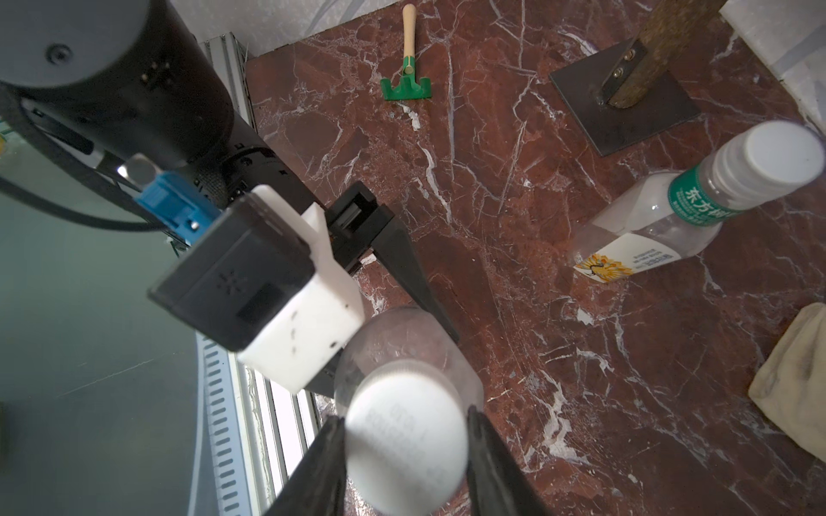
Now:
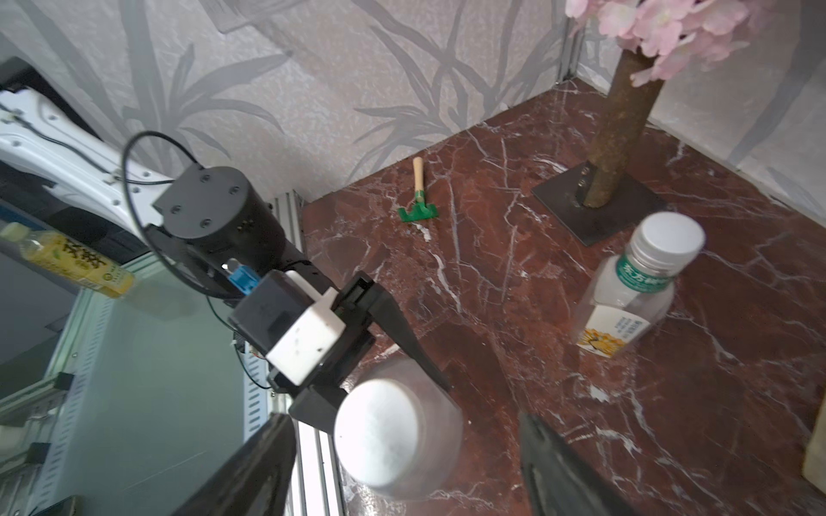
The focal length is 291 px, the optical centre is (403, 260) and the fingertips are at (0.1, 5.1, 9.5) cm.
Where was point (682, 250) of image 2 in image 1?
[790, 179]
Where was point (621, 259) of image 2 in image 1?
[682, 180]
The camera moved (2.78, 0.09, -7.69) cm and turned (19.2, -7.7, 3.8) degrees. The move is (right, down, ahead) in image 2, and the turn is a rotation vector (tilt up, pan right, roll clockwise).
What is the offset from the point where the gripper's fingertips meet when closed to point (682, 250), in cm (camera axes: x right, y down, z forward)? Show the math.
Same point in image 1: (790, 179)
Lens distortion: small
Corrected for the turn = (790, 179) rotated by (-19.2, 7.7, -3.8) degrees = (888, 242)
Disparity in x = 888 - 682 = 206 px
Pixels from centre = 888 - 403 = 485 px
Depth = (focal length * move right - pixels from centre * move ahead) / disparity = (291 * 2.78 - 485 * (-7.69)) / 206 = (808.98 - (-3729.65)) / 206 = 4538.63 / 206 = 22.0 cm
Right of the camera = (x - centre x) * depth / focal length = (682 - 403) * 22.0 / 291 = 21.1 cm
Down from the camera = (y - centre y) * depth / focal length = (250 - 260) * 22.0 / 291 = -0.8 cm
Offset = (right, down, depth) - fingertips = (21.1, -0.8, 22.0) - (0.1, 5.1, 9.5) = (21.0, -5.9, 12.5) cm
Would the fingertips close on that exact spot? no
